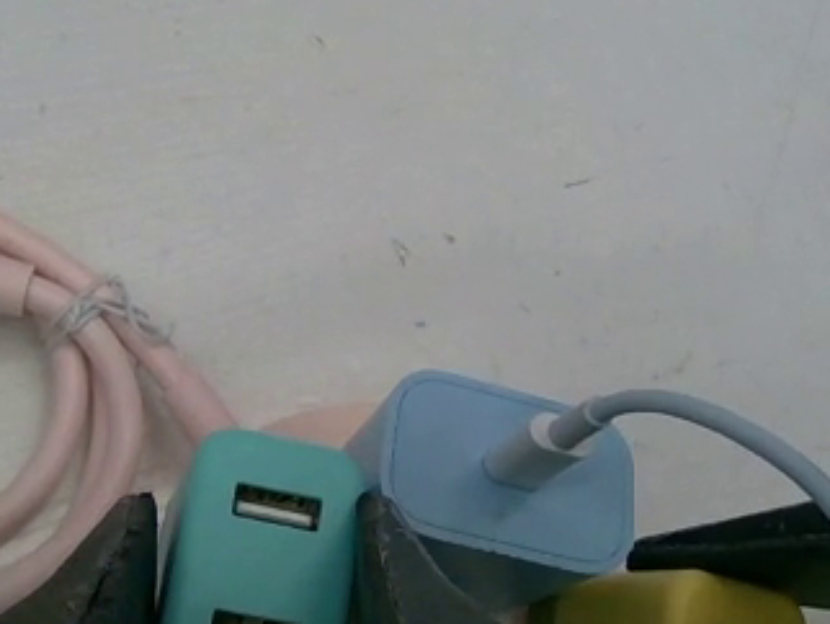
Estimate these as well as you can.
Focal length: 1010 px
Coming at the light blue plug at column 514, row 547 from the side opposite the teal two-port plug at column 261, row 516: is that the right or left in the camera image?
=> Right.
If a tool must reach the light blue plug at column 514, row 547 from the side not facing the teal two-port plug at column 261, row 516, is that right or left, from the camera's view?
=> Right.
